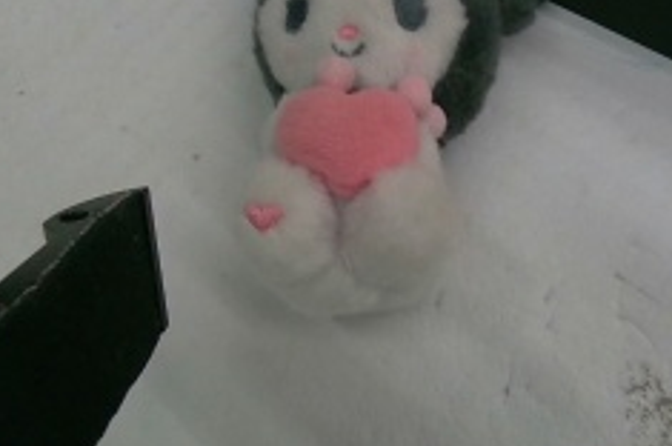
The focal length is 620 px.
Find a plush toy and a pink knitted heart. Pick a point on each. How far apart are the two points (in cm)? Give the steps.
Plush toy: pixel (390, 7), depth: about 14.3 cm
Pink knitted heart: pixel (344, 132), depth: about 12.6 cm
Gap in the image plane: about 3.2 cm
Depth gap = 14.3 - 12.6 = 1.7 cm
Distance = sqrt(gap in the image plane^2 + depth gap^2) = sqrt(3.2^2 + 1.7^2) = 3.6 cm
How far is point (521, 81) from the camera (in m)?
0.19
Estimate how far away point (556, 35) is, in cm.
20.2
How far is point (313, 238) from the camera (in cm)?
12.4
